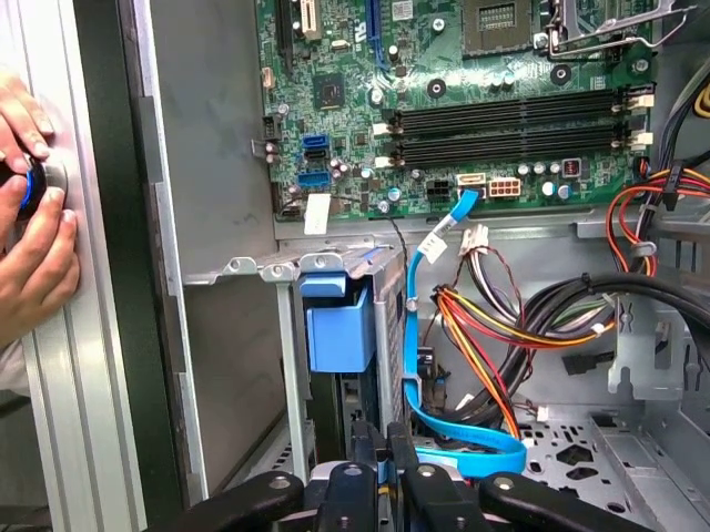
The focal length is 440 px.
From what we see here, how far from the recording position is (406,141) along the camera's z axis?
287 millimetres

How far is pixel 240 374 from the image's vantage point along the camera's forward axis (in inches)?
10.44

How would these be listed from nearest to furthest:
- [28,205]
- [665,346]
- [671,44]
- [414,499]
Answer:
[414,499], [665,346], [671,44], [28,205]

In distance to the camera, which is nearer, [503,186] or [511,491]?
[511,491]

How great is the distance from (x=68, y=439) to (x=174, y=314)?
34.4 centimetres

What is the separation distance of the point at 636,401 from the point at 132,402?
30.9 cm

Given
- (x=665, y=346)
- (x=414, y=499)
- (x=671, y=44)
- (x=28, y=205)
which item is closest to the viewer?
(x=414, y=499)

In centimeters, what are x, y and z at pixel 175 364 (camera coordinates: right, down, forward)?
(-7.3, 3.7, 17.7)

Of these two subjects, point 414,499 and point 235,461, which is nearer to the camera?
point 414,499

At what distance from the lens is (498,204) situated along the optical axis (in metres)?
0.29

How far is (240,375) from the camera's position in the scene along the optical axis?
0.27 metres

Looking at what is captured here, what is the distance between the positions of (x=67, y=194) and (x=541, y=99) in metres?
0.38

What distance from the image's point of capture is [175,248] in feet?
0.56

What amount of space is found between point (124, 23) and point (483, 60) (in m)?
0.21

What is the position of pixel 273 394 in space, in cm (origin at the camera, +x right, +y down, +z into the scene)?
(-5.8, 8.6, 30.9)

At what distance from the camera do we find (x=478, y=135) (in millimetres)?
278

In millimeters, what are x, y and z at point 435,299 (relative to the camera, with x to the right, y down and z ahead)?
(52, 18, 286)

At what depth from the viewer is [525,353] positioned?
0.828 feet

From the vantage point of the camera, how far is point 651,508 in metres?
0.20

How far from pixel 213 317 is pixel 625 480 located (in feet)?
0.78

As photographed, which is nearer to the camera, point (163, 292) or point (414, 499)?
point (414, 499)

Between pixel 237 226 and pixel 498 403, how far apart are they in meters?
0.19

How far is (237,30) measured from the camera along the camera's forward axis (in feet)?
0.92
